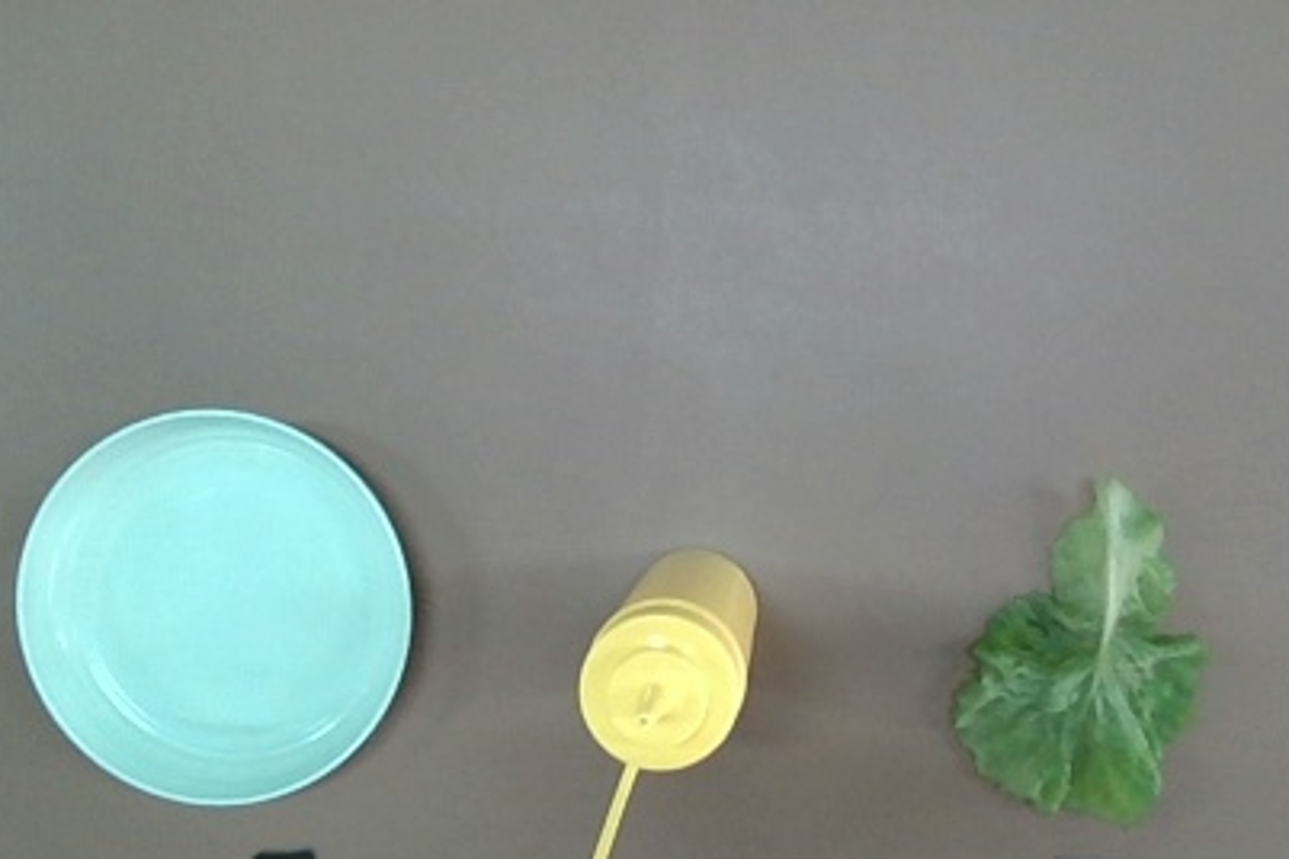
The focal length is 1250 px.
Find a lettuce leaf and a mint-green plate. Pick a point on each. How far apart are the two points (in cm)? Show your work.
Lettuce leaf: at (1075, 700), depth ≈ 61.4 cm
Mint-green plate: at (213, 578), depth ≈ 63.2 cm
Gap in the image plane ≈ 44.0 cm
Depth gap = 63.2 − 61.4 = 1.8 cm
Distance = √(gap in the image plane² + depth gap²) = √(44.0² + 1.8²) = 44.0 cm
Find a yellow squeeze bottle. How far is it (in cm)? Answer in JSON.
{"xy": [668, 661], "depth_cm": 46.2}
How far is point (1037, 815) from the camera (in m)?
0.633
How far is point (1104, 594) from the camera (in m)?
0.619
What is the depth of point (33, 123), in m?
0.630
